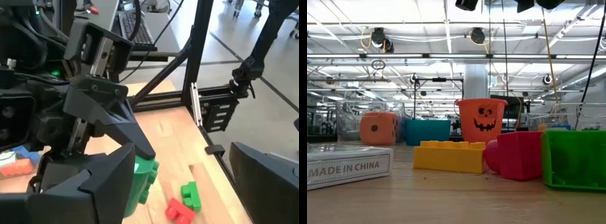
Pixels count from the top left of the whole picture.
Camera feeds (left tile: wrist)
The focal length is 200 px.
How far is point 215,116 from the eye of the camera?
0.825 m

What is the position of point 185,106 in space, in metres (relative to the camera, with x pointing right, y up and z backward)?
(0.136, 0.020, -0.759)

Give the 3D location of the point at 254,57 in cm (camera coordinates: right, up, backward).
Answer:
(38.0, 19.8, -70.5)

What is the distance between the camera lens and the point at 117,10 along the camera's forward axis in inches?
47.52

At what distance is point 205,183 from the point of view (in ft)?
1.729

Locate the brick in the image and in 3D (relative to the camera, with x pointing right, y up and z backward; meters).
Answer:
[144,177], at (-0.003, -0.040, -0.123)

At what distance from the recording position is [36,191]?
17.9cm

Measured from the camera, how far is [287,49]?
3.242 metres

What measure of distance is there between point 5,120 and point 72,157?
0.059 m

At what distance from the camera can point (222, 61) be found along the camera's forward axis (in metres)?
2.782

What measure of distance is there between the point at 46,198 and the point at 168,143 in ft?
1.953

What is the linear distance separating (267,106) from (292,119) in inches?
10.78

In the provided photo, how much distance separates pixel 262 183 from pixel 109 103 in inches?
5.34

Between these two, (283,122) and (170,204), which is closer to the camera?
(170,204)

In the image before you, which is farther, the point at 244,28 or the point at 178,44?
the point at 244,28

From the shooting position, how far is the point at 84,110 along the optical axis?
15.6cm

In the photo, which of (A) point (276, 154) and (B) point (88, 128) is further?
(A) point (276, 154)

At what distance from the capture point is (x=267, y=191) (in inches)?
2.77
